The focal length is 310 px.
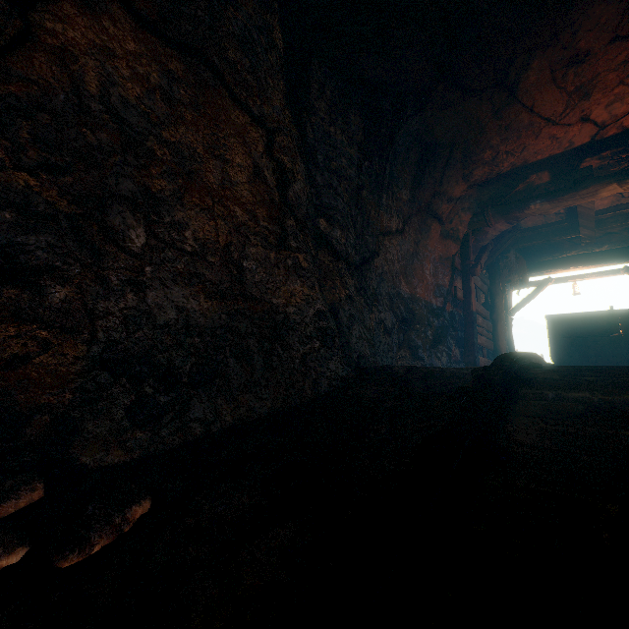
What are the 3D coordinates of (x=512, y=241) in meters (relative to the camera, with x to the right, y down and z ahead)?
(5.40, -2.00, 8.57)

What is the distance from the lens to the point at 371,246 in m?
4.94

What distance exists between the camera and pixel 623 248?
8836mm

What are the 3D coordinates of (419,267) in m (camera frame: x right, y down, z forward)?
(2.10, -0.94, 6.31)

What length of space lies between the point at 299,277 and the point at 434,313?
4671mm

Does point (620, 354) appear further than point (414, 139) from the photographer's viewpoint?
No

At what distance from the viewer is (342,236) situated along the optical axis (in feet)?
13.4

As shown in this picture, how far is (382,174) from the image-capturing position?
505 cm

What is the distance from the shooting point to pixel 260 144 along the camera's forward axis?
312cm

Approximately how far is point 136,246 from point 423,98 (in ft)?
15.4

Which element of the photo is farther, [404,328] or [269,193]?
[404,328]

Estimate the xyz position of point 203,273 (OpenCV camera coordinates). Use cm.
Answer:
(-94, -35, 266)

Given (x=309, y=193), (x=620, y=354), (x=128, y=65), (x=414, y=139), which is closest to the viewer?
(x=128, y=65)

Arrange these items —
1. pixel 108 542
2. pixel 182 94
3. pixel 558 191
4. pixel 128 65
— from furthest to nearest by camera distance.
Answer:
pixel 558 191, pixel 182 94, pixel 128 65, pixel 108 542

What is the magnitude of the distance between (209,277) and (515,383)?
229 cm

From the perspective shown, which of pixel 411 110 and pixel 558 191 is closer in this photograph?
pixel 411 110

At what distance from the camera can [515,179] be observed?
6430 millimetres

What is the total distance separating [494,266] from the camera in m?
8.98

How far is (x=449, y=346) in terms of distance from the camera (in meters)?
7.75

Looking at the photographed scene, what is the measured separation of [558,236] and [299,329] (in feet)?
27.3

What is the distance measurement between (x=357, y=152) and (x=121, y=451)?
4.59m

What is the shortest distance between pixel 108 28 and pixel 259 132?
1306 millimetres

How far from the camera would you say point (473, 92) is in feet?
15.3
